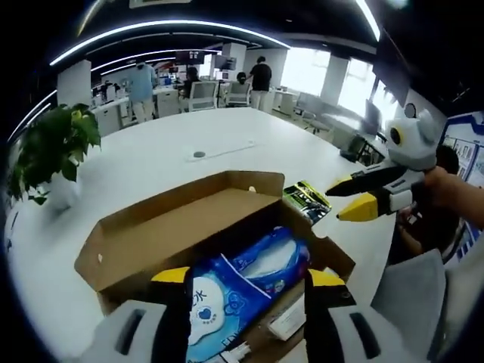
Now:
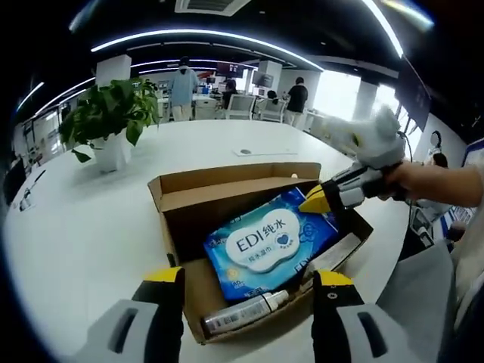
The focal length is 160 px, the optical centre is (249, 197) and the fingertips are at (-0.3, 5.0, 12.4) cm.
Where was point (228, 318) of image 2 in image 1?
out of view
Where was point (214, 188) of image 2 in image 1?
[159, 222]
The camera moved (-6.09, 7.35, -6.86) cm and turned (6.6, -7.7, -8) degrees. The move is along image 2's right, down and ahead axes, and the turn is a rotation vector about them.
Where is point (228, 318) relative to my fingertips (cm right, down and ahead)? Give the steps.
In image 1: out of view, so can't triangulate
Depth ≈ 14.0 cm
Right of the camera ≈ -2.4 cm
Down from the camera ≈ 13.5 cm
Offset = (right, down, depth) - fingertips = (-2.4, 13.5, 14.0) - (-0.3, 5.0, 12.4) = (-2.1, 8.5, 1.6) cm
Would closing now pinch that exact spot? no
